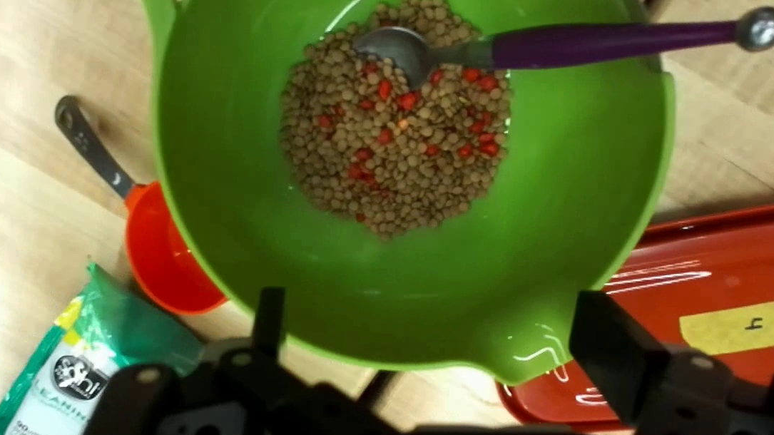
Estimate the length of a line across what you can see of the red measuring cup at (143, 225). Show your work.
Actual size ≈ 14.3 cm
Opposite edges: (68, 95), (195, 314)
Size in pixels = √((195 - 68)² + (314 - 95)²) = 253 px
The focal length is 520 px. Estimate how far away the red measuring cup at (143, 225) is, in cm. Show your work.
Depth = focal length · actual size / size in pixels = 520 · 14.3 / 253 = 29.4 cm
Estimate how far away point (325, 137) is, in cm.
26.7
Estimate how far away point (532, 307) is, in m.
0.22
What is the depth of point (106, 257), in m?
0.33
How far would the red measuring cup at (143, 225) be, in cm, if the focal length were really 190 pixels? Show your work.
Depth = focal length · actual size / size in pixels = 190 · 14.3 / 253 = 10.7 cm
